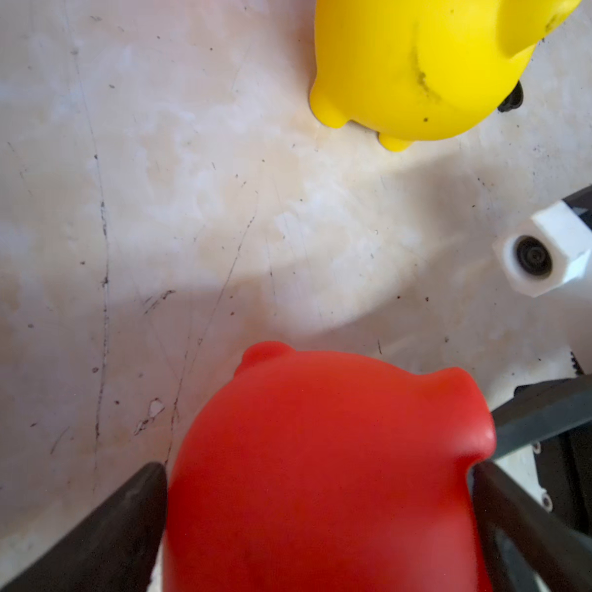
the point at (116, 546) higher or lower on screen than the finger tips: Lower.
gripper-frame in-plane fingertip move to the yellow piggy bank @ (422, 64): Right 4.7 cm; up 10.6 cm.
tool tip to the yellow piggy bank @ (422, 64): 16.1 cm.
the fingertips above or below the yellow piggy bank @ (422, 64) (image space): Below.
